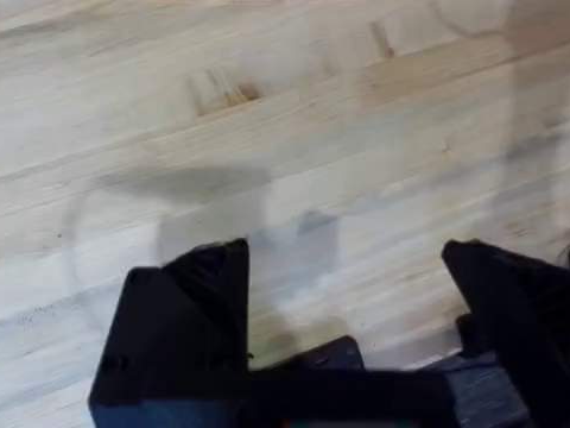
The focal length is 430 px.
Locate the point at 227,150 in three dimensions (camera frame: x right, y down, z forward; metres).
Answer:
(-0.064, -0.070, 0.472)

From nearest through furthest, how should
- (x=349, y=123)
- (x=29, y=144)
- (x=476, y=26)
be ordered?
(x=29, y=144), (x=349, y=123), (x=476, y=26)

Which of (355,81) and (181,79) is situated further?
(355,81)

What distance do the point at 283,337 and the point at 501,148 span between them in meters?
0.348

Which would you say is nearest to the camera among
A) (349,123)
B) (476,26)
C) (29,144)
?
(29,144)

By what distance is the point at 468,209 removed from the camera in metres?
0.541

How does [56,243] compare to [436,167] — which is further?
[436,167]

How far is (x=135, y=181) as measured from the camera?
45.1cm

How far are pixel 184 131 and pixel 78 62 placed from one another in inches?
5.03

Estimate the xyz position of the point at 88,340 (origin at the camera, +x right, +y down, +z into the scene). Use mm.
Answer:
(-209, 135, 444)

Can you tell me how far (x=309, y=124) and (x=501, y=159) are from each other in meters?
0.244

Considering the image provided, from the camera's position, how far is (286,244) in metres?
0.491

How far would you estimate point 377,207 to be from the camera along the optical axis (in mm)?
514

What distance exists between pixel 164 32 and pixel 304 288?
319 mm

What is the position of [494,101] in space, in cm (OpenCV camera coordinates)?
(25.1, -13.5, 54.5)

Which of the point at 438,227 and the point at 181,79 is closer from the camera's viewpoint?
the point at 181,79

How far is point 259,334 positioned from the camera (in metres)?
0.487

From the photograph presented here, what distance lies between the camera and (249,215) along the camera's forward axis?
0.480 m

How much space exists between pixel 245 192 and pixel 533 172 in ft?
1.178

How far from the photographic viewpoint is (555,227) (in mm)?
570

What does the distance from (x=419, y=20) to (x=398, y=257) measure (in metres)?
0.276

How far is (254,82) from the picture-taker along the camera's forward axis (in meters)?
0.474

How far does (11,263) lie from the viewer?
0.424m
